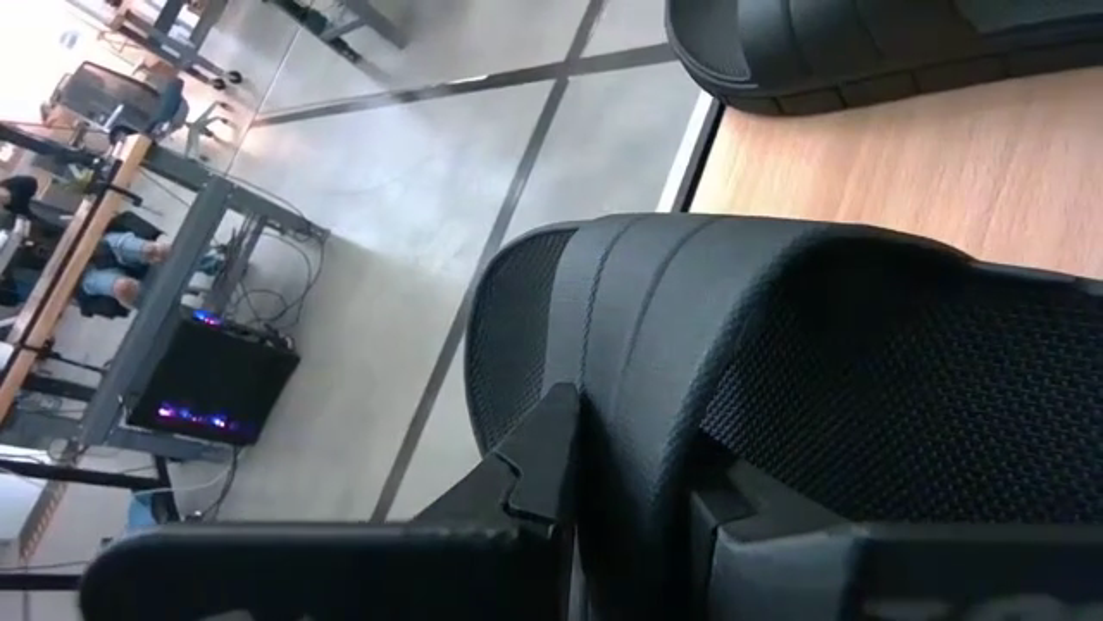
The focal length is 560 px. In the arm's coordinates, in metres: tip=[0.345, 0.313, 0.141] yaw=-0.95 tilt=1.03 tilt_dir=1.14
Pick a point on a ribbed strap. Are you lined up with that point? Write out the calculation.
Ribbed strap: at (648, 345)
Going straight down, the gripper lands at: (853, 517)
Offset right in the image ≈ 0.023 m (measured in the arm's xy plane; from this camera angle, the point appears left of the landing spot)
Offset up in the image ≈ 0.000 m
Image right, in the arm's axes = (cos(yaw), sin(yaw)) = (cos(-0.95), sin(-0.95)) = (0.582, -0.813)
Image up, in the arm's axes = (-sin(yaw), cos(yaw)) = (0.813, 0.582)
Move = offset right · image right + offset up · image up = 0.023 · (0.582, -0.813) + 0.000 · (0.813, 0.582) = (0.013, -0.019) m
Goal = tip + move = (0.345, 0.313) + (0.013, -0.019) = (0.358, 0.294) m
Length of the move = √(0.013² + (-0.019)²) = 0.023 m
Lined up (within 0.02 m)? 0.023 ≥ 0.02, so no
